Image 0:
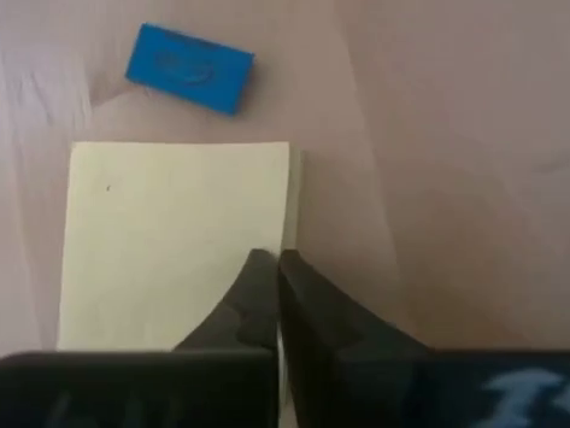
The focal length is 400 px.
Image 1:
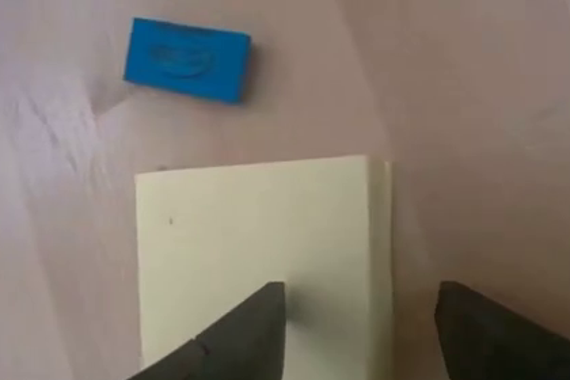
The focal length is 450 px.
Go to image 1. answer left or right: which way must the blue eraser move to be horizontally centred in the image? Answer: right
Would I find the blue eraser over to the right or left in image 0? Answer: left
